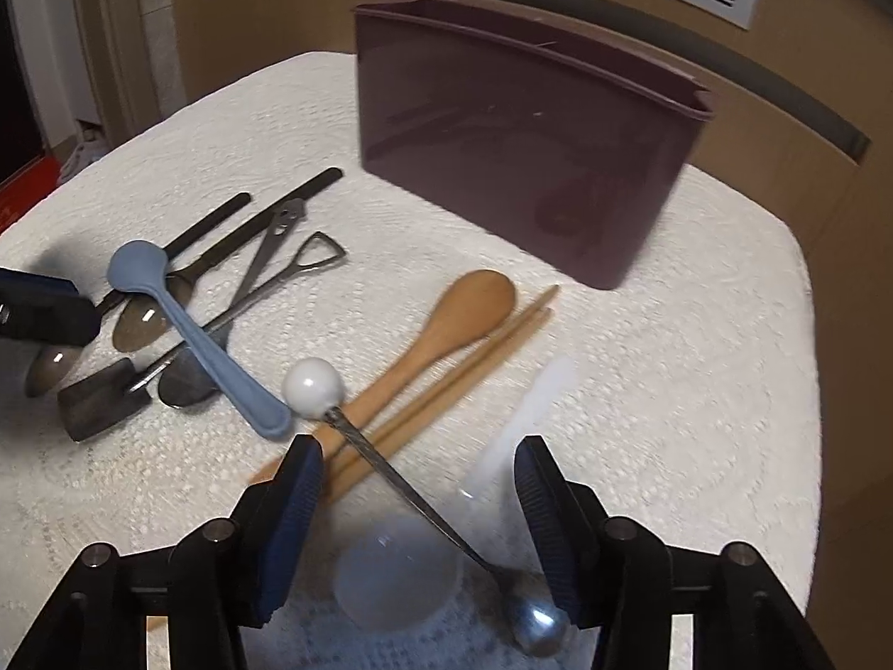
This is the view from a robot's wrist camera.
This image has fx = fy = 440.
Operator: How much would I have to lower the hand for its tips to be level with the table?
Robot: 0.8 inches.
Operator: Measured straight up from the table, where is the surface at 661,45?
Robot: 3.7 inches.
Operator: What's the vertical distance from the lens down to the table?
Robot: 5.6 inches.
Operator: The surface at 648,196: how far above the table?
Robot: 2.3 inches.
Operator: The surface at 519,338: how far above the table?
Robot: 0.0 inches.
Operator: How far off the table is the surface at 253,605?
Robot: 2.4 inches.
